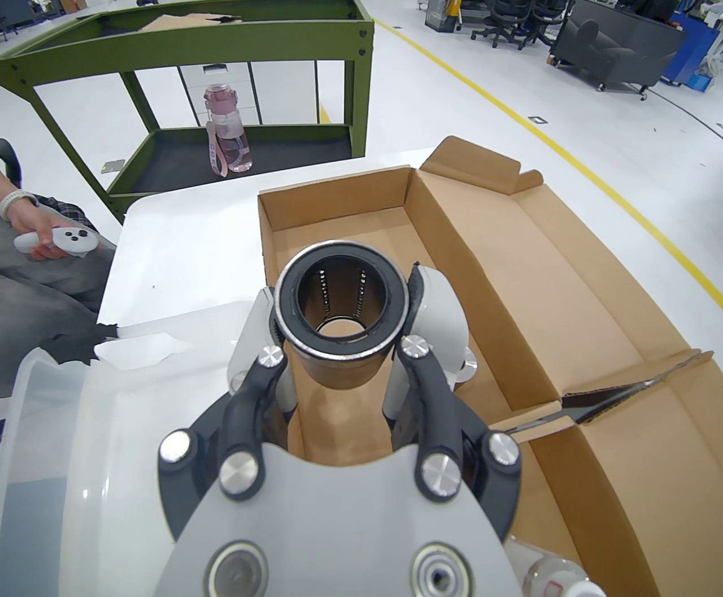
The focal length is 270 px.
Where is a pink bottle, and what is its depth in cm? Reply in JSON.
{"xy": [224, 127], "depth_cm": 68.9}
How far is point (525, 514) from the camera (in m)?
0.21
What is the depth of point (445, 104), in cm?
194.2
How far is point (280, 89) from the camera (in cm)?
155.3
